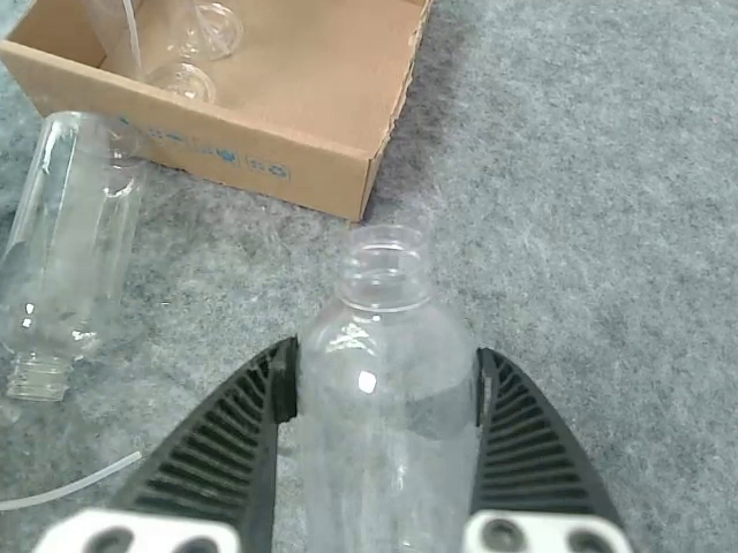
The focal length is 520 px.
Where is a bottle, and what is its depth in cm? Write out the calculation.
Position in the image: (388, 383)
Edges: (298, 389), (475, 389)
Span in the image = 475 - 298 = 177 px
Actual span: about 4.6 cm
Distance from the camera = focal length * actual span / span in the image = 520 * 4.6 / 177 = 13.5 cm
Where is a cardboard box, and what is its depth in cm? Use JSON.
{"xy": [280, 114], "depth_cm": 27.7}
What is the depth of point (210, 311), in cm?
23.0
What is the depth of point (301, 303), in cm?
23.5
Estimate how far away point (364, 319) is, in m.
0.142
